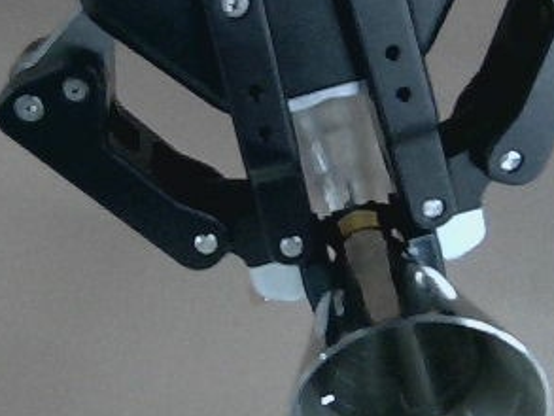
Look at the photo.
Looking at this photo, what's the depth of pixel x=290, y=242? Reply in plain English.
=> Pixel x=290, y=242 is at a depth of 7.3in.
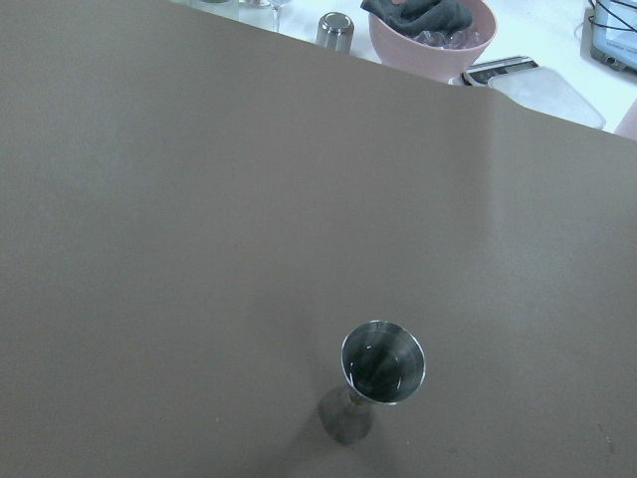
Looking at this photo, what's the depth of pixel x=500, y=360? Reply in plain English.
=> Pixel x=500, y=360 is at a depth of 15.3in.
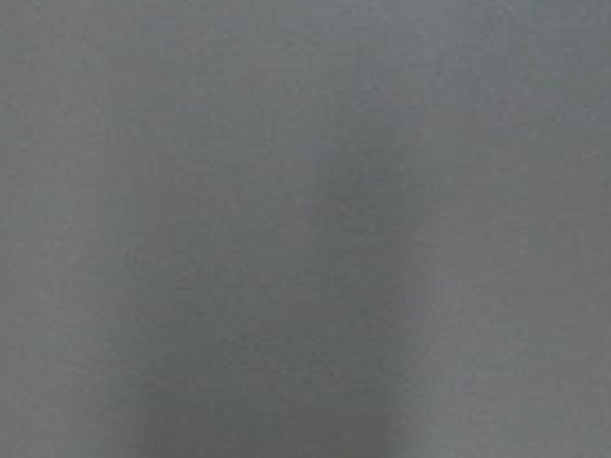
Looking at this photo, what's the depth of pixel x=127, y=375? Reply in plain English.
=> Pixel x=127, y=375 is at a depth of 15.1in.
